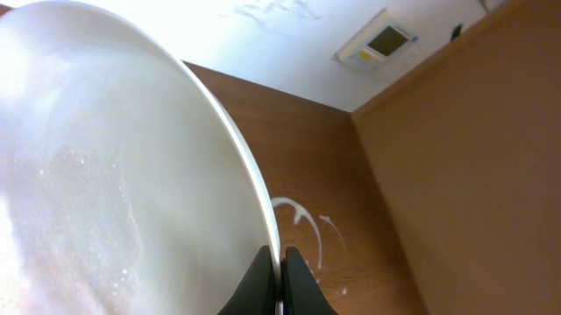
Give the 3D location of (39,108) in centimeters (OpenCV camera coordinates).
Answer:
(-12.0, -2.4, 14.2)

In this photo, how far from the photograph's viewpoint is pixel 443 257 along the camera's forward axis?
602mm

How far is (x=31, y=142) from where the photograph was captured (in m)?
0.145

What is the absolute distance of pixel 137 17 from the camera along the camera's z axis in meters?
0.409

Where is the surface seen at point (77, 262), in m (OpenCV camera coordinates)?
(-0.106, 0.056, 0.150)

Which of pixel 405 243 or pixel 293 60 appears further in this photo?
pixel 405 243

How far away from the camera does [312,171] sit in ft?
1.931

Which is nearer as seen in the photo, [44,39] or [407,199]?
[44,39]

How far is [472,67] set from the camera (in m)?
0.610

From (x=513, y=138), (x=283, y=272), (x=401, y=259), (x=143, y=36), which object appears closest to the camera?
(x=283, y=272)

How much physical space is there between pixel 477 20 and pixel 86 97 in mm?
735

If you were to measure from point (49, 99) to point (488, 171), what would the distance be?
685 millimetres

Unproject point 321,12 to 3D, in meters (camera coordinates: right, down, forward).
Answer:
(0.075, -0.248, 0.487)

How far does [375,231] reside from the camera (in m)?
0.630

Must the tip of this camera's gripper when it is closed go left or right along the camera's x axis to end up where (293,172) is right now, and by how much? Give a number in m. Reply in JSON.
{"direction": "right", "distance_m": 0.030}

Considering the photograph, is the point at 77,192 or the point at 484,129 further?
the point at 484,129

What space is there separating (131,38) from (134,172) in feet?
0.200

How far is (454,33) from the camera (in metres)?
0.613

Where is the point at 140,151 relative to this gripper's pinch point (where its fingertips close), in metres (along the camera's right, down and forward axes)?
(-0.064, -0.037, 0.037)

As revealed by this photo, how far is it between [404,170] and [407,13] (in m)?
0.349

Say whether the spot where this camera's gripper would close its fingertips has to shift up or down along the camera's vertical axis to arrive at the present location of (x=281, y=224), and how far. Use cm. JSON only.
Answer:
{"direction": "down", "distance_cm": 7.8}

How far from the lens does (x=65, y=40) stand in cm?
12.5

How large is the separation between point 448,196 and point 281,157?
37.6 cm

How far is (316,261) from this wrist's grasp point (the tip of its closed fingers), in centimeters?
41.6

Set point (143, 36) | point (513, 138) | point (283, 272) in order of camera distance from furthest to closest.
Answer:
1. point (513, 138)
2. point (143, 36)
3. point (283, 272)

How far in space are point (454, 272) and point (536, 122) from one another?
33.0 cm

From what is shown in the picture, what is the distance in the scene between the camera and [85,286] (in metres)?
0.149
